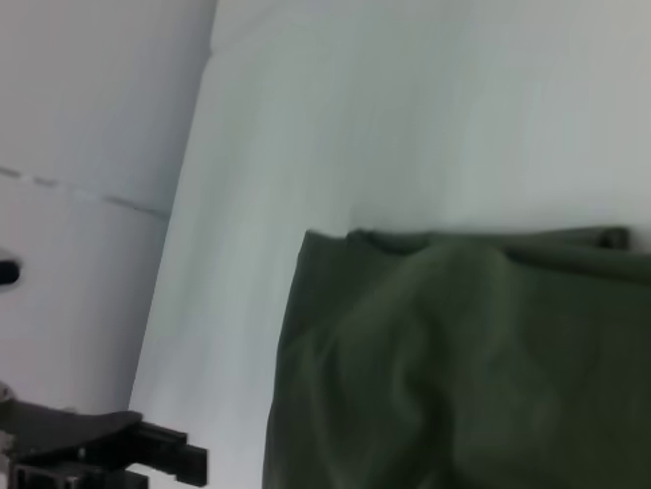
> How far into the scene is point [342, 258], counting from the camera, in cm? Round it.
53
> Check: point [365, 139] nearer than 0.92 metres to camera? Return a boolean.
True
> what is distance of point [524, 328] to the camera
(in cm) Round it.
36
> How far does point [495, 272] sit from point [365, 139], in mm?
221
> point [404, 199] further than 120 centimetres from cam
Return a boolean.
False
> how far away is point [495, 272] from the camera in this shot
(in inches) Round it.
15
